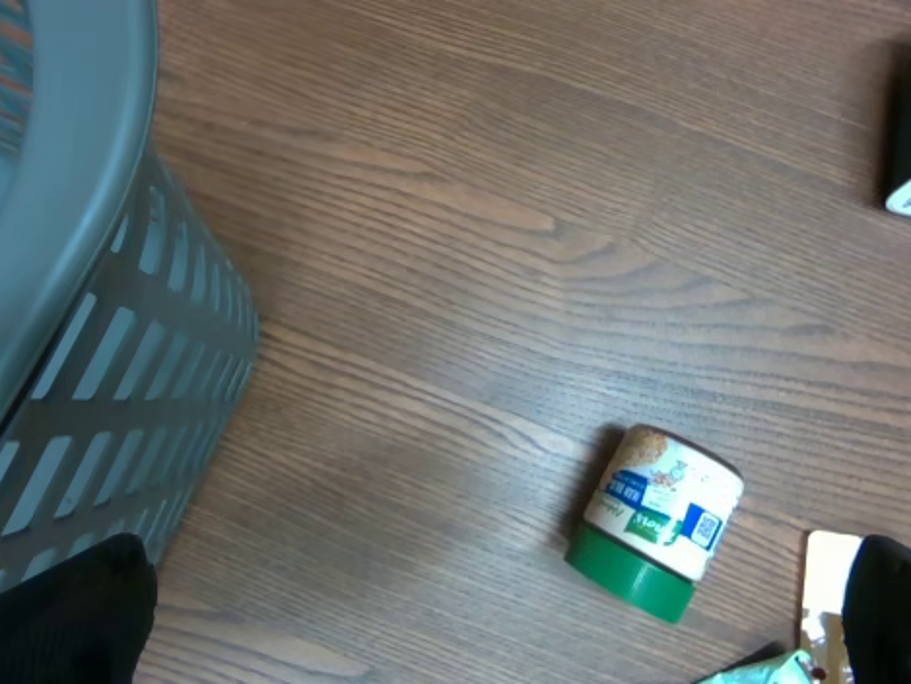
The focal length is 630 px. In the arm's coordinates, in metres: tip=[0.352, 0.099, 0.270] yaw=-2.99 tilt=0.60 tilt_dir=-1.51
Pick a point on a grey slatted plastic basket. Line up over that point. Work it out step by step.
Grey slatted plastic basket: at (30, 309)
Where the gripper would land: (437, 473)
Gap right in the image ≈ -0.067 m
Gap up in the image ≈ 0.040 m
Image right, in the arm's axes = (cos(yaw), sin(yaw)) = (cos(-2.99), sin(-2.99)) = (-0.989, -0.151)
Image up, in the arm's axes = (-sin(yaw), cos(yaw)) = (0.151, -0.989)
Move = gap right × image right + gap up × image up = -0.067 × (-0.989, -0.151) + 0.040 × (0.151, -0.989) = (0.072, -0.029) m
New position = tip + move = (0.352, 0.099) + (0.072, -0.029) = (0.424, 0.070) m
Distance to move = √(0.072² + (-0.029)²) = 0.078 m
Lined up already (within 0.02 m)? 0.078 ≥ 0.02, so no
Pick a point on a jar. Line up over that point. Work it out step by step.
Jar: at (647, 537)
Where the gripper would land: (437, 473)
Gap right in the image ≈ 0.102 m
Gap up in the image ≈ -0.027 m
Image right, in the arm's axes = (cos(yaw), sin(yaw)) = (cos(-2.99), sin(-2.99)) = (-0.989, -0.151)
Image up, in the arm's axes = (-sin(yaw), cos(yaw)) = (0.151, -0.989)
Move = gap right × image right + gap up × image up = 0.102 × (-0.989, -0.151) + (-0.027) × (0.151, -0.989) = (-0.105, 0.011) m
New position = tip + move = (0.352, 0.099) + (-0.105, 0.011) = (0.247, 0.110) m
Distance to move = √((-0.105)² + 0.011²) = 0.106 m
Lined up already (within 0.02 m)? 0.106 ≥ 0.02, so no
